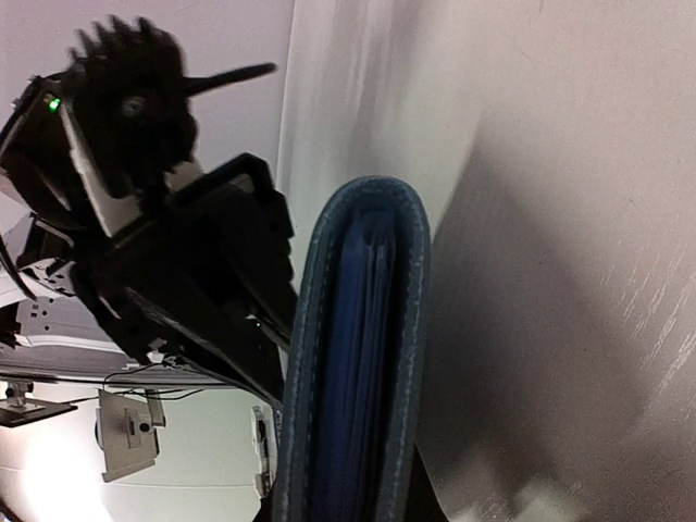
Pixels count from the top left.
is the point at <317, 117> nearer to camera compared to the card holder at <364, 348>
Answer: Nope
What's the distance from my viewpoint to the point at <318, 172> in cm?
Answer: Roughly 27.3 centimetres.
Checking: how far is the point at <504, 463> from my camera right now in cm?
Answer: Maybe 7.2 centimetres.
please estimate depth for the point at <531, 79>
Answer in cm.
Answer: It's about 6.4 centimetres away.
